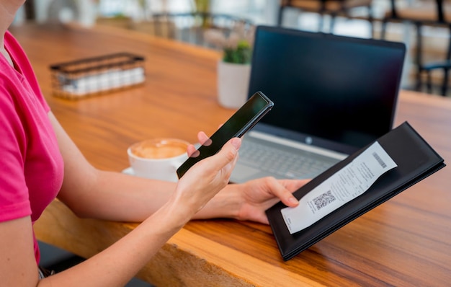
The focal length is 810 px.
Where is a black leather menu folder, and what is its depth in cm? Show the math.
Position in the image: (375, 195)
Edges: (277, 243), (429, 145)
Size in pixels = sqrt((429 - 277)^2 + (243 - 145)^2) = 181 px
Real size ≈ 22.3 cm
Depth = focal length * real size / size in pixels = 810 * 22.3 / 181 = 99.8 cm
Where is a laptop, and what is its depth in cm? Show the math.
Position in the image: (317, 100)
Edges: (230, 177), (389, 41)
Size in pixels = sqrt((389 - 230)^2 + (177 - 41)^2) = 209 px
Real size ≈ 33.4 cm
Depth = focal length * real size / size in pixels = 810 * 33.4 / 209 = 129.4 cm
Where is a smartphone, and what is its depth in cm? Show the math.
Position in the image: (230, 129)
Edges: (177, 174), (268, 98)
Size in pixels = sqrt((268 - 177)^2 + (174 - 98)^2) = 119 px
Real size ≈ 14.8 cm
Depth = focal length * real size / size in pixels = 810 * 14.8 / 119 = 100.7 cm
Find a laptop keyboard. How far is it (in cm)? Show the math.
Position in the image: (284, 161)
Edges: (240, 155), (337, 161)
Size in pixels = sqrt((337 - 240)^2 + (161 - 155)^2) = 97 px
Real size ≈ 15.4 cm
Depth = focal length * real size / size in pixels = 810 * 15.4 / 97 = 128.6 cm
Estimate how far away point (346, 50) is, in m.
1.275
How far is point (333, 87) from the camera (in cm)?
128.9
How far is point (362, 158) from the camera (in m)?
1.069
